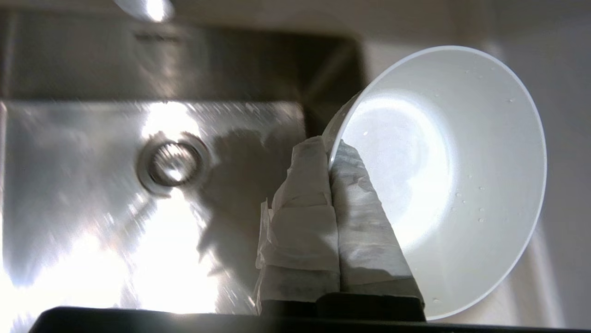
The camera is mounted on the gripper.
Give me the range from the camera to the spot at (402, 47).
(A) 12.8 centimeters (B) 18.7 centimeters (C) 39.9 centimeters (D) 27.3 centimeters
C
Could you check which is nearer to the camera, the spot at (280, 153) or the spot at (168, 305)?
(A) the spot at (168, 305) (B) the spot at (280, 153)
A
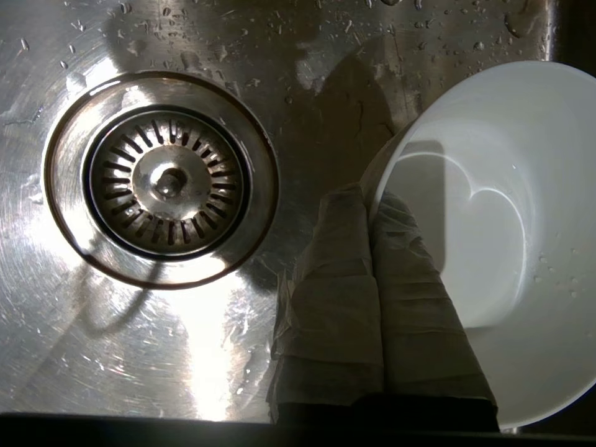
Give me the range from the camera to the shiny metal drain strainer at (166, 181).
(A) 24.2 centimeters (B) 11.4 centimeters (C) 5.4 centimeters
A
